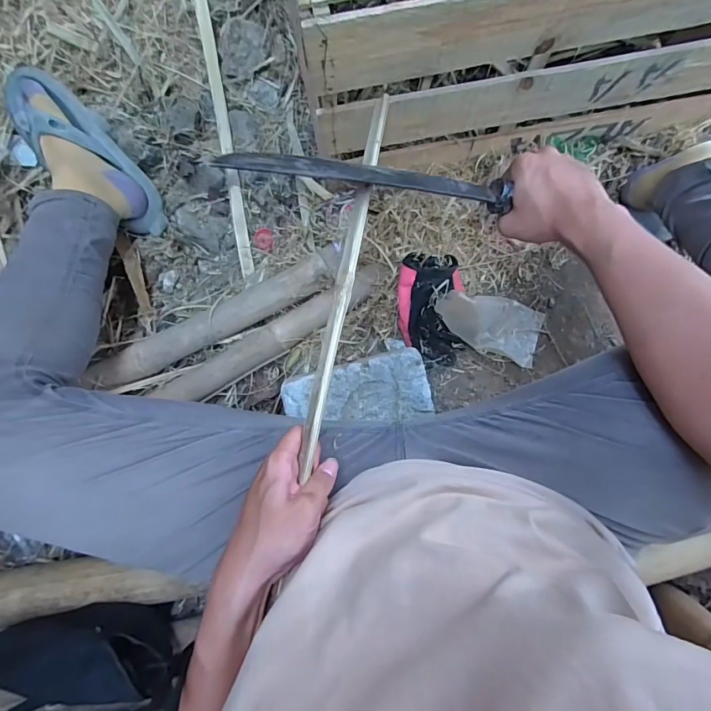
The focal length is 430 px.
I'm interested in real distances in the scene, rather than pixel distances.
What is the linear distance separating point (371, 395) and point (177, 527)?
274 mm

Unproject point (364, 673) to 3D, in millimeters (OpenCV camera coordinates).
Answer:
(5, 174, 236)

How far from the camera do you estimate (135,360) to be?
0.639m

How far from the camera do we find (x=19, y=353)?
458mm

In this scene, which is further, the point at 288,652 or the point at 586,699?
the point at 288,652

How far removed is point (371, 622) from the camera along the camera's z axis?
0.881 ft

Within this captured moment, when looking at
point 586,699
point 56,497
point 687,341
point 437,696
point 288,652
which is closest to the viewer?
point 586,699

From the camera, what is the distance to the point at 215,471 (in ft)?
1.361

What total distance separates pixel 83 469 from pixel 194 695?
0.209 metres

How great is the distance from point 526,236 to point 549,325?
28.2 cm

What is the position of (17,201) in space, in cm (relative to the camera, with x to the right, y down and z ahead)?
(-55.0, -25.1, 70.1)

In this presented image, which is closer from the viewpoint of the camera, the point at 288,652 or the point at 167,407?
the point at 288,652

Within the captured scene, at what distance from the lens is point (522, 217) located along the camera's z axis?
43.5cm

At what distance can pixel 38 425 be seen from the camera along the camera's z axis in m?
0.393

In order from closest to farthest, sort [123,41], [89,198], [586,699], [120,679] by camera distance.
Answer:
[586,699] < [120,679] < [89,198] < [123,41]

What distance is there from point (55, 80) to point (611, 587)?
0.932 m

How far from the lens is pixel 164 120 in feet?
2.345

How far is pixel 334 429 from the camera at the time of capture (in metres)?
0.440

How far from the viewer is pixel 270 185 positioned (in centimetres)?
71.7

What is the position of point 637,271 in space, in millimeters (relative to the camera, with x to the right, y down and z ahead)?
(231, -68, 352)

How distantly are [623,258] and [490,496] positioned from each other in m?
0.227

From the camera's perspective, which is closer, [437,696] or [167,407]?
[437,696]

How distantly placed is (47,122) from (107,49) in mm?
190
